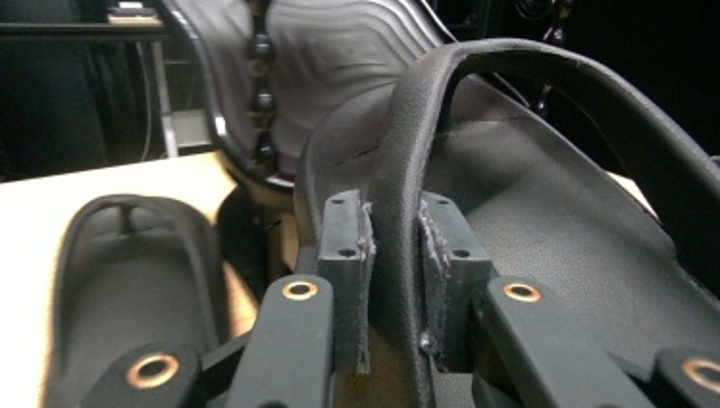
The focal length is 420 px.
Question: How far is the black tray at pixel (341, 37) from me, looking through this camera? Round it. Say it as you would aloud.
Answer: Thirty-eight centimetres

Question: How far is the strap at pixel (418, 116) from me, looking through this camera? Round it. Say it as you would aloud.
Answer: Thirteen centimetres

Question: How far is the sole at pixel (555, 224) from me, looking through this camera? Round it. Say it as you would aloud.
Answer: Twenty-one centimetres

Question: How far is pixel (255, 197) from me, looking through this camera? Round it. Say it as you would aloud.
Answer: Twenty-five centimetres

